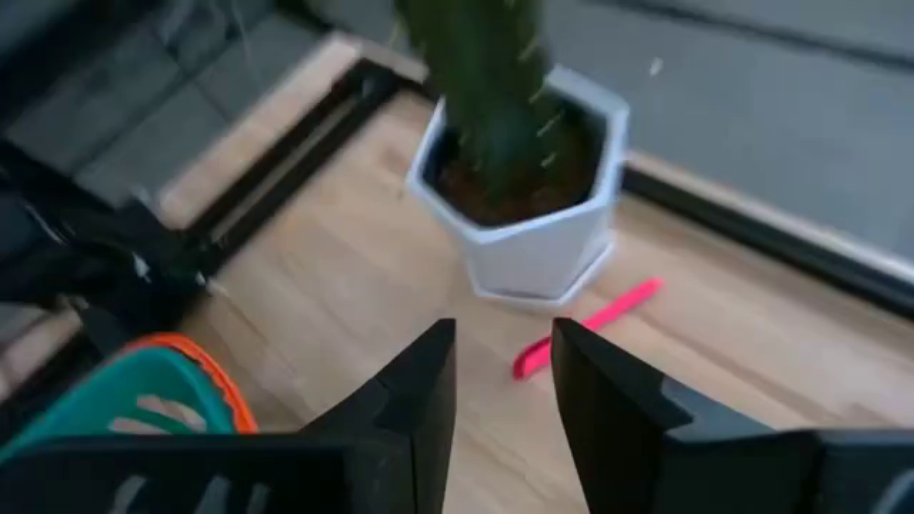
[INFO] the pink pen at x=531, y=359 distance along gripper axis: 0.221 m
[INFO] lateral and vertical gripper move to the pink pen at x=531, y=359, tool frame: Right: 0.042 m / down: 0.150 m
